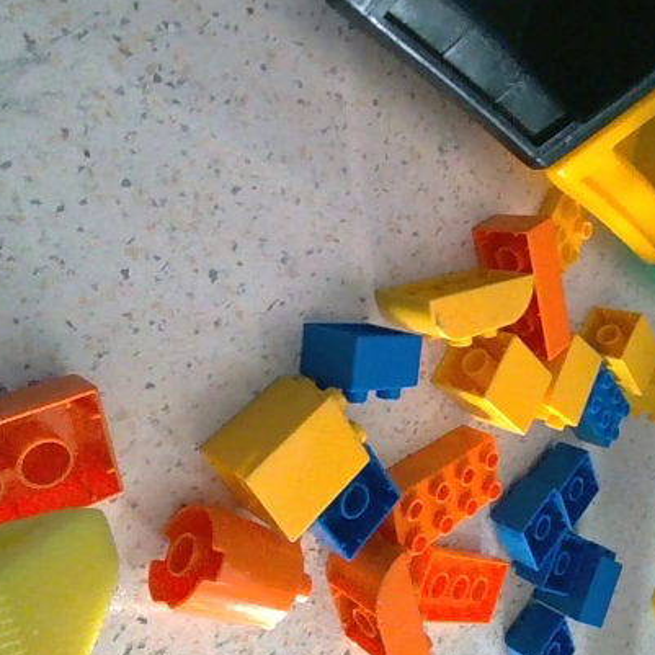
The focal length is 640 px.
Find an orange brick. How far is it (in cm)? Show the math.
Pixel: (448, 481)
Endpoints: (416, 453), (463, 519)
Apparent span = √((463 − 416)² + (519 − 453)²) = 81 px
True span ≈ 3.6 cm
Depth = focal length × true span ÷ apparent span = 640 × 3.6 ÷ 81 = 28.4 cm
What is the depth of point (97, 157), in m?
0.178
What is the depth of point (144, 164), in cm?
18.7
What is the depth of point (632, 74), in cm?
24.6
